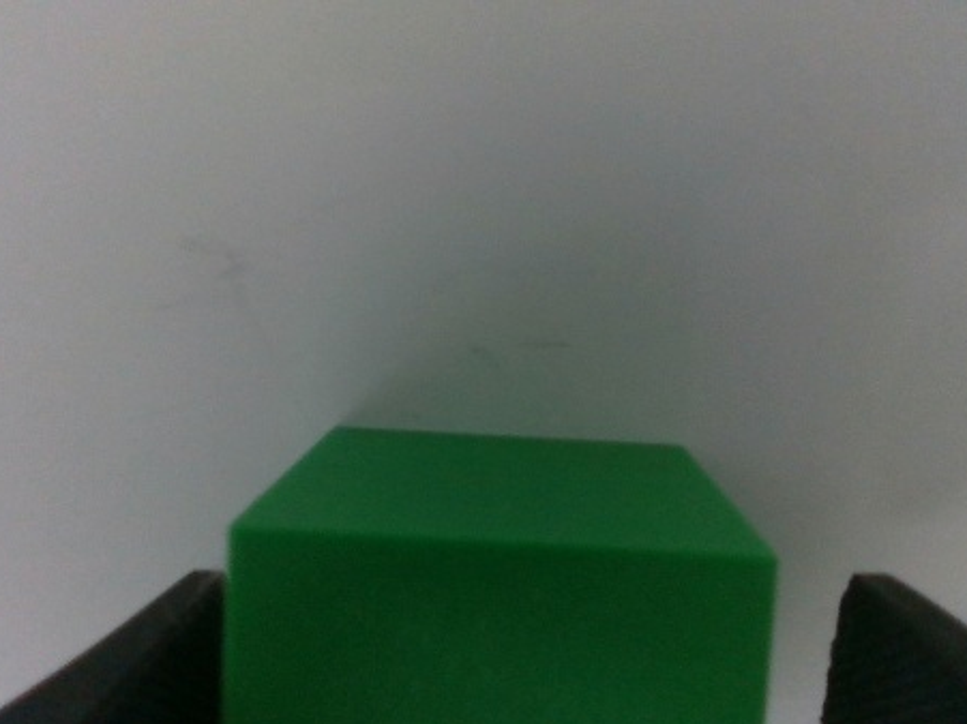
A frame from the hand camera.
<question>Straight-line distance, gripper fingertips to the green cube @ (504, 600)?
A. 0.018 metres
B. 0.034 metres</question>
<answer>B</answer>
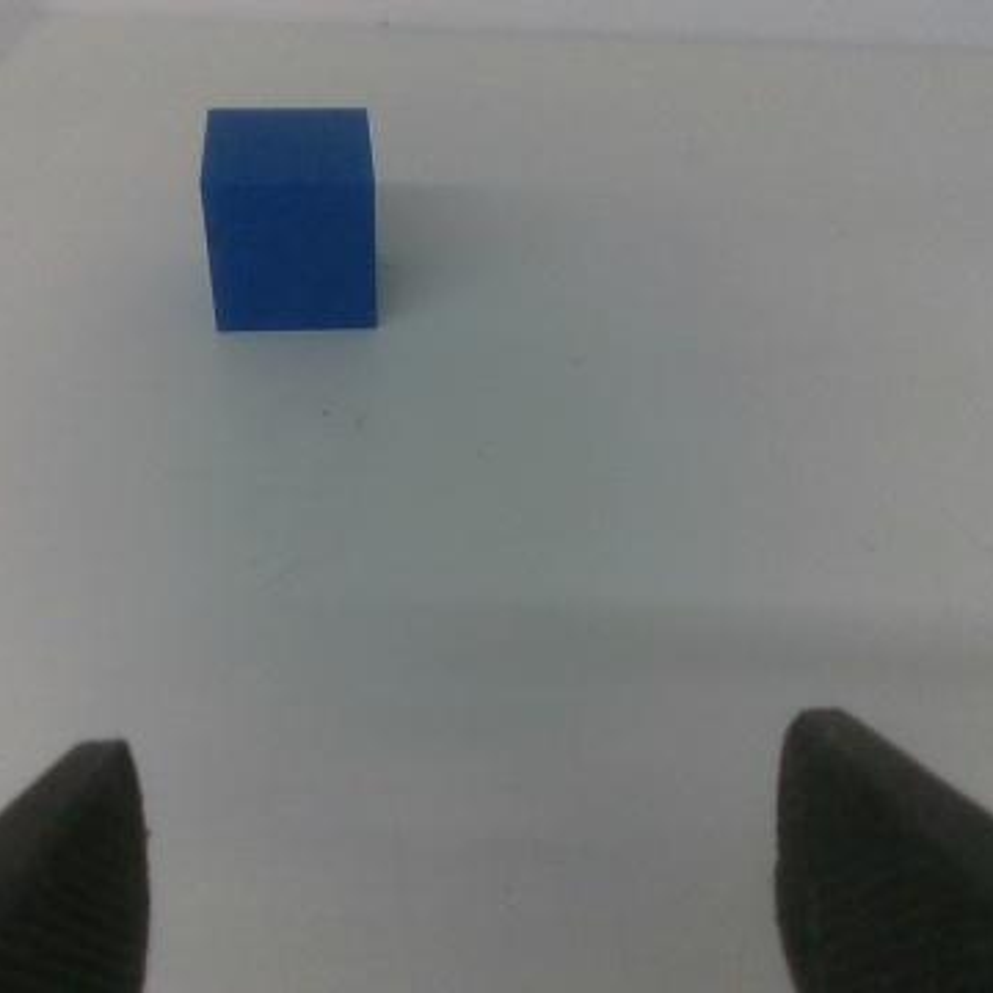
<question>Straight-line distance, gripper fingertips to the blue cube @ (291, 216)?
A. 0.278 metres
B. 0.190 metres</question>
<answer>A</answer>
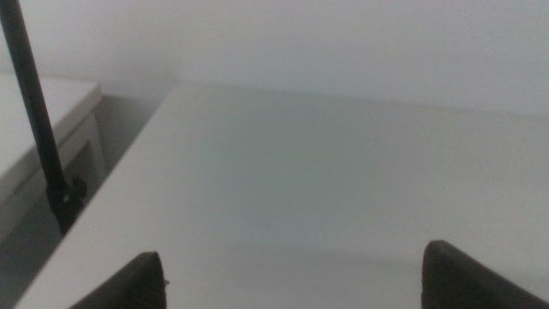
<question>Straight-line distance, gripper fingertips to the dark pole @ (35, 122)?
A. 0.434 metres
B. 0.206 metres</question>
<answer>A</answer>
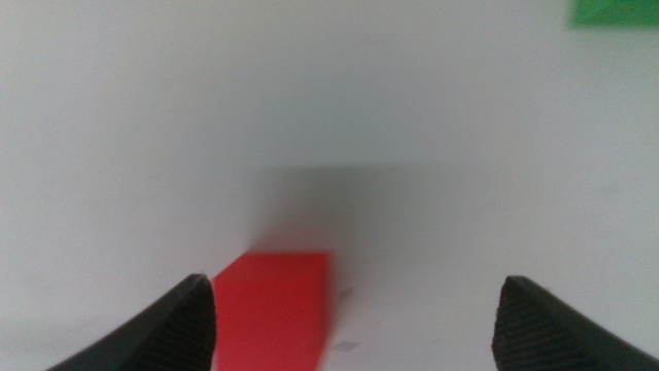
<question>Straight-line distance, gripper fingertips to the red cube @ (274, 307)?
A. 0.080 metres
B. 0.126 metres
C. 0.197 metres
D. 0.051 metres</question>
<answer>A</answer>
